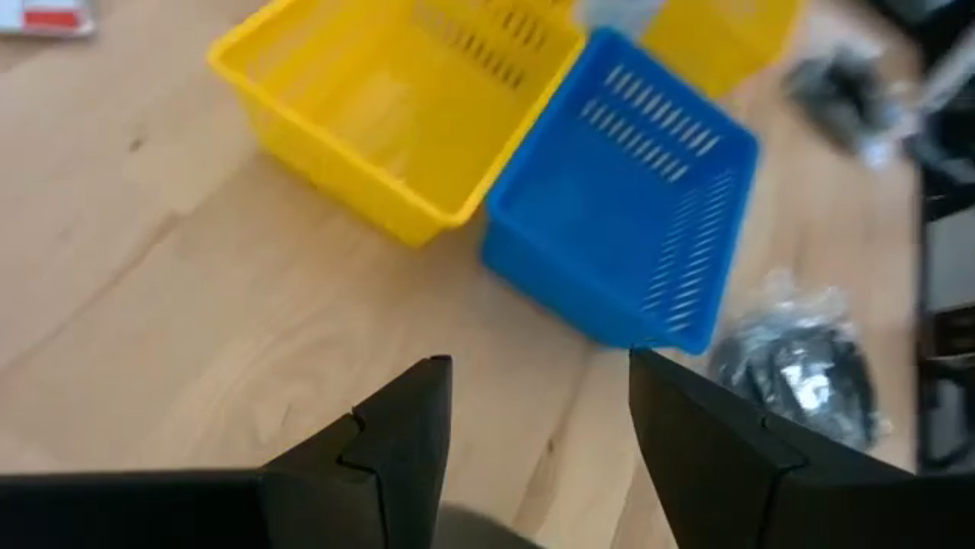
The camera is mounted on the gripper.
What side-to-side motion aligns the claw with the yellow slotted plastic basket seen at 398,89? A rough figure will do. left 6 cm
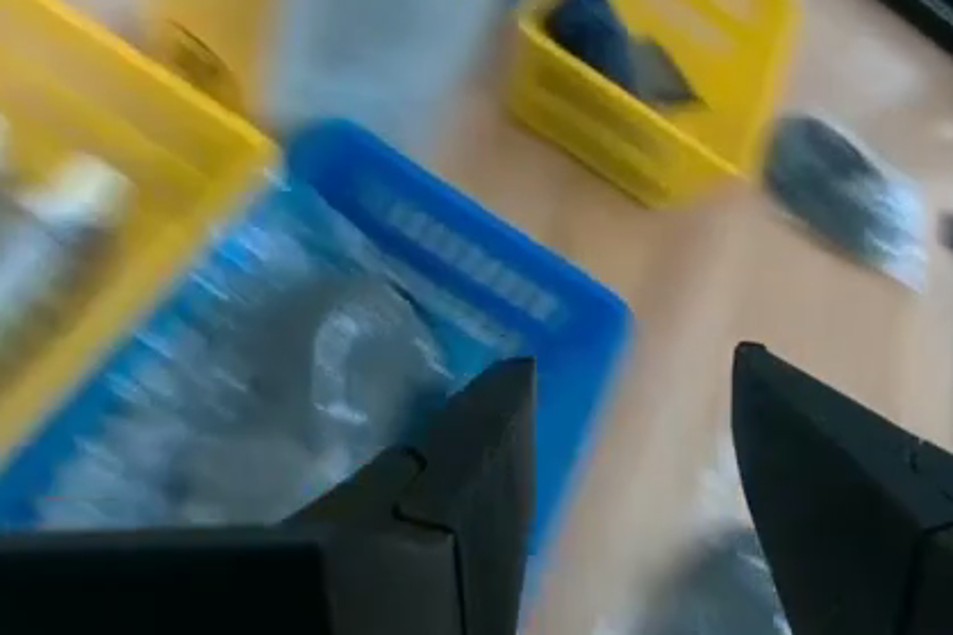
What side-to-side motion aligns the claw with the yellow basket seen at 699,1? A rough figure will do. right 6 cm
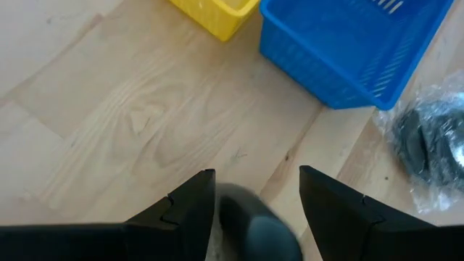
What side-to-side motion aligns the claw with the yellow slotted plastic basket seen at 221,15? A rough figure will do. left 2 cm
